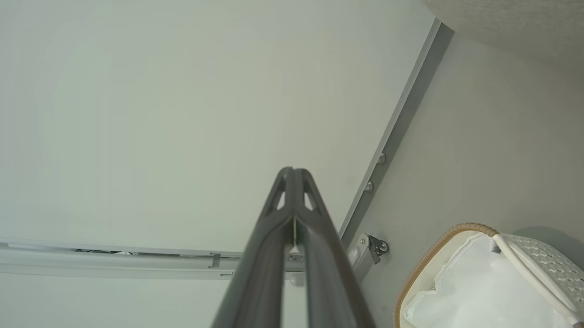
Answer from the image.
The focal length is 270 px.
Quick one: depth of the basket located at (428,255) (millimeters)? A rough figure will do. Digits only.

452

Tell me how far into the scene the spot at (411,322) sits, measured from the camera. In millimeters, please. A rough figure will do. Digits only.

500

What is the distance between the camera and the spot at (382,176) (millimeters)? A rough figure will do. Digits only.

853

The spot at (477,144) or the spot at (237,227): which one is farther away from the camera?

spot at (237,227)

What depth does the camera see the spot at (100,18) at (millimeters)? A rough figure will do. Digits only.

483

